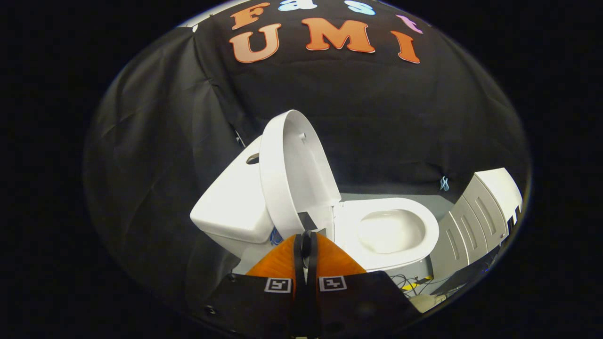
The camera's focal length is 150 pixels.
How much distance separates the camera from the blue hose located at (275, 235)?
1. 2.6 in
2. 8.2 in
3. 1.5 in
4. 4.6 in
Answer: 2. 8.2 in
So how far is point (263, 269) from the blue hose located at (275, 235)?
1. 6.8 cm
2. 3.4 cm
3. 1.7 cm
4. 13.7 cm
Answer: 4. 13.7 cm
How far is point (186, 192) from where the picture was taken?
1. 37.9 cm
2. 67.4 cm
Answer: 2. 67.4 cm
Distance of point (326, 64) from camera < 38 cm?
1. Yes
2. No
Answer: 2. No
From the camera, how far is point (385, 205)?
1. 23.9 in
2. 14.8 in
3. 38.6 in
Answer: 1. 23.9 in
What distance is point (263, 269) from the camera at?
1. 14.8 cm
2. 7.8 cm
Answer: 2. 7.8 cm
